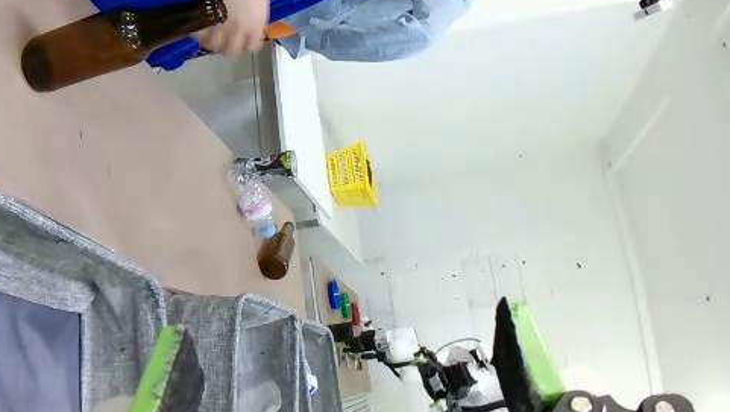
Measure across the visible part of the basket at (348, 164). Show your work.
True size ~ 27.4 cm
Edges: (343, 149), (358, 206)
Size in pixels = sqrt((358 - 343)**2 + (206 - 149)**2) = 59 px
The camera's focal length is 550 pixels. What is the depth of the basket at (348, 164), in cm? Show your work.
Distance = focal length * true size / size in pixels = 550 * 27.4 / 59 = 255.4 cm
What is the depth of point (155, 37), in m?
0.434
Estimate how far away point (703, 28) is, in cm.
194.9
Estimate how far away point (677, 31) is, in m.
2.172
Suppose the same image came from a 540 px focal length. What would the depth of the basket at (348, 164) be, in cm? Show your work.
Distance = focal length * true size / size in pixels = 540 * 27.4 / 59 = 250.8 cm
